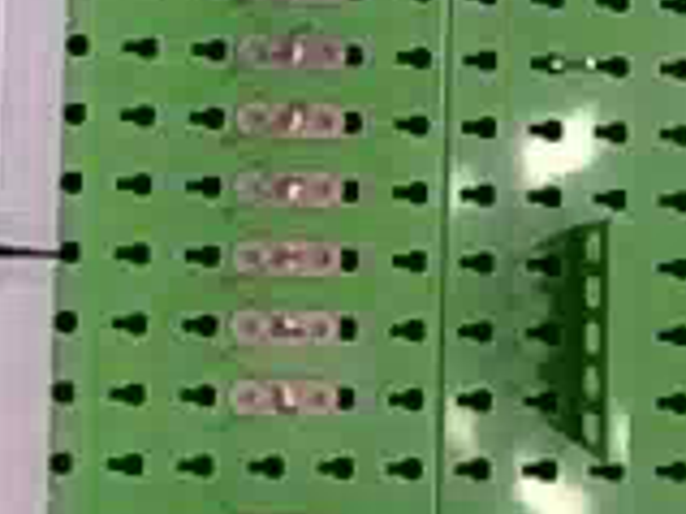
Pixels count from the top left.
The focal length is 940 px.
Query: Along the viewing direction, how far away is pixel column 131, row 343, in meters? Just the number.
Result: 0.661
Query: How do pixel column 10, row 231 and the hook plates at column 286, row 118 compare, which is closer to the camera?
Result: pixel column 10, row 231
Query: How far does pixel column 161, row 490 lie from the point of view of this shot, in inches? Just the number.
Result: 26.0
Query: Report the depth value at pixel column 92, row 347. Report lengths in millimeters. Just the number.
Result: 660
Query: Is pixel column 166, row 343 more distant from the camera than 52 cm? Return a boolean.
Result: true
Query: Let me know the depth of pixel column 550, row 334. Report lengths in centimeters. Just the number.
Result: 69.2
